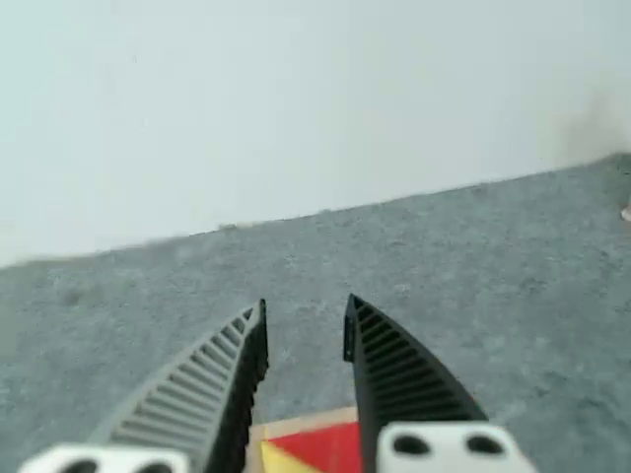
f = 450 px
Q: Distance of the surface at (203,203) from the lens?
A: 503 millimetres
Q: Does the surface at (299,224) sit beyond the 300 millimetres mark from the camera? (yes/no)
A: yes
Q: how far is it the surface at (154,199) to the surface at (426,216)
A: 297 millimetres
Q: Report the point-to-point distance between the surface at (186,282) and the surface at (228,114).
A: 170 millimetres
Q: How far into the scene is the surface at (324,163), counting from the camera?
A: 504 millimetres
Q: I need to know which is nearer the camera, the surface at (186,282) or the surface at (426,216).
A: the surface at (186,282)
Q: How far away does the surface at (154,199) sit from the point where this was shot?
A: 487 millimetres
